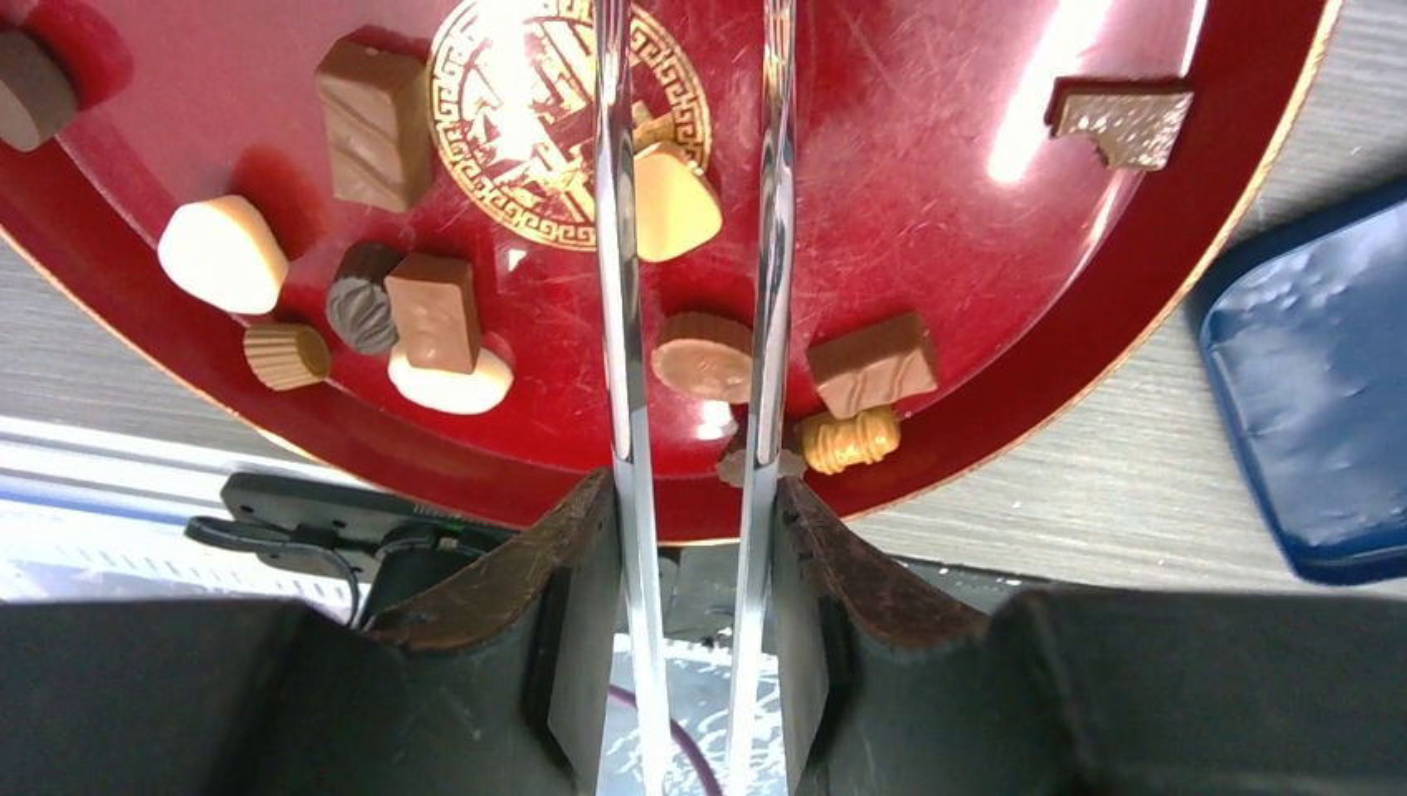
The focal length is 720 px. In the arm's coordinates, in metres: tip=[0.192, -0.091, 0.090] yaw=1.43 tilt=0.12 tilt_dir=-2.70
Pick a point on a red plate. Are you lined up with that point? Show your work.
Red plate: at (969, 223)
Spot straight below the gripper: (712, 273)
Offset right in the image: about 0.067 m
Offset up in the image: about 0.021 m
Image right, in the arm's axes = (cos(yaw), sin(yaw)) = (cos(1.43), sin(1.43)) = (0.140, 0.990)
Image up, in the arm's axes = (-sin(yaw), cos(yaw)) = (-0.990, 0.140)
Move = offset right * image right + offset up * image up = 0.067 * (0.140, 0.990) + 0.021 * (-0.990, 0.140) = (-0.011, 0.069) m
Target = tip + move = (0.192, -0.091) + (-0.011, 0.069) = (0.181, -0.022) m
Length of the move = sqrt((-0.011)^2 + 0.069^2) = 0.070 m
Lined up (within 0.02 m)? 0.070 >= 0.02, so no
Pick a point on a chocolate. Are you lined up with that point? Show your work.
Chocolate: at (876, 365)
Spot straight below the gripper: (712, 273)
Offset right in the image: about 0.048 m
Offset up in the image: about -0.019 m
Image right, in the arm's axes = (cos(yaw), sin(yaw)) = (cos(1.43), sin(1.43)) = (0.140, 0.990)
Image up, in the arm's axes = (-sin(yaw), cos(yaw)) = (-0.990, 0.140)
Move = offset right * image right + offset up * image up = 0.048 * (0.140, 0.990) + (-0.019) * (-0.990, 0.140) = (0.026, 0.045) m
Target = tip + move = (0.192, -0.091) + (0.026, 0.045) = (0.218, -0.046) m
Length of the move = sqrt(0.026^2 + 0.045^2) = 0.052 m
Lined up (within 0.02 m)? 0.052 >= 0.02, so no
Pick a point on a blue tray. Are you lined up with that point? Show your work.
Blue tray: at (1296, 305)
Spot straight below the gripper: (712, 273)
Offset right in the image: about 0.162 m
Offset up in the image: about 0.000 m
Image right, in the arm's axes = (cos(yaw), sin(yaw)) = (cos(1.43), sin(1.43)) = (0.140, 0.990)
Image up, in the arm's axes = (-sin(yaw), cos(yaw)) = (-0.990, 0.140)
Move = offset right * image right + offset up * image up = 0.162 * (0.140, 0.990) + 0.000 * (-0.990, 0.140) = (0.023, 0.160) m
Target = tip + move = (0.192, -0.091) + (0.023, 0.160) = (0.215, 0.069) m
Length of the move = sqrt(0.023^2 + 0.160^2) = 0.162 m
Lined up (within 0.02 m)? 0.162 >= 0.02, so no
